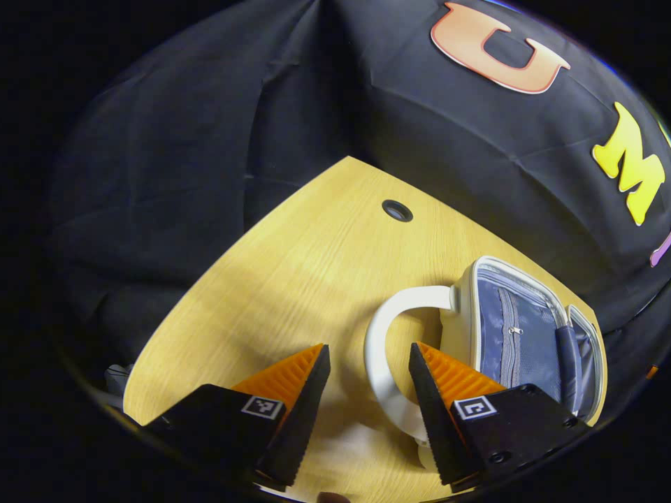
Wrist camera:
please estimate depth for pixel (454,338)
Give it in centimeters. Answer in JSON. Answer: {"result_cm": 14.0}
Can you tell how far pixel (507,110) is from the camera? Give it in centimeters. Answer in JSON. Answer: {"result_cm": 21.9}
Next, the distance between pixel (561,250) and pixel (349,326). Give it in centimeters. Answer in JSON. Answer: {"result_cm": 57.4}
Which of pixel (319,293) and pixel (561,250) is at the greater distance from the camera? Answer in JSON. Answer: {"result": "pixel (561,250)"}
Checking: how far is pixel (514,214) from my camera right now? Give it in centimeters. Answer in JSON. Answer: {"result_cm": 34.6}
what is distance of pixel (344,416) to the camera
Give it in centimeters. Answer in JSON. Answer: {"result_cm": 11.4}
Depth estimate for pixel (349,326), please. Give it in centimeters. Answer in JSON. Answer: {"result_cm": 17.1}
